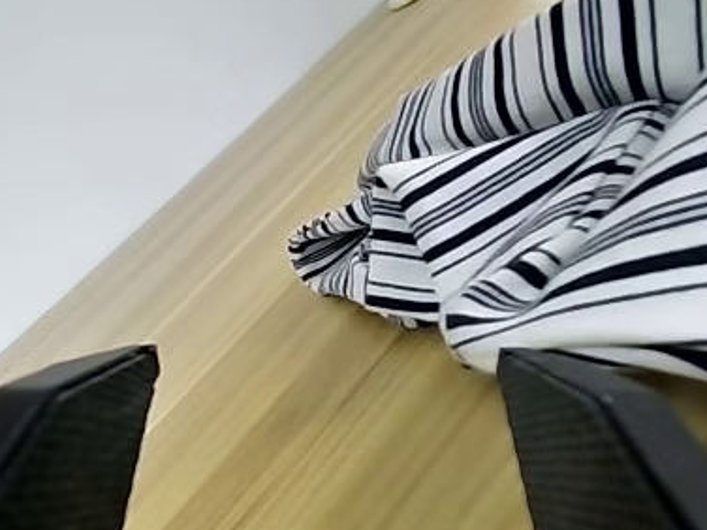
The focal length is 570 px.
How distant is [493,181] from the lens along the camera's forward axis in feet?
0.593

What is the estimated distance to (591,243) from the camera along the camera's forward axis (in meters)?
0.120

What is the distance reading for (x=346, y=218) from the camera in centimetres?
23.3

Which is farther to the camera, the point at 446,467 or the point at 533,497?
the point at 446,467

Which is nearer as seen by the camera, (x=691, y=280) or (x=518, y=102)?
(x=691, y=280)

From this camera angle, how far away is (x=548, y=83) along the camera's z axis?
0.175 metres

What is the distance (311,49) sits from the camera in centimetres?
74.3

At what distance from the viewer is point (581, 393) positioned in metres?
0.072

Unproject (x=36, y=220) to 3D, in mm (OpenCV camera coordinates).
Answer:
(-326, -45, 569)

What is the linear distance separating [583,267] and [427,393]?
66 millimetres

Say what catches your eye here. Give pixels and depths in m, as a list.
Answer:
- cloth (685, 202): 0.109 m

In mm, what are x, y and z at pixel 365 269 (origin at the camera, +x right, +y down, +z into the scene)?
(4, 2, 205)

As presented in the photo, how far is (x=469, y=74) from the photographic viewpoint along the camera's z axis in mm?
191

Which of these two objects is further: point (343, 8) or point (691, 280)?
point (343, 8)

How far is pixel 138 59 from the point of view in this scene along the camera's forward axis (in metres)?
0.625

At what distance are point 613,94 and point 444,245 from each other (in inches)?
2.42

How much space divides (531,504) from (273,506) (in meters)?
0.102

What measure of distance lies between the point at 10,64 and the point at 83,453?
615 millimetres
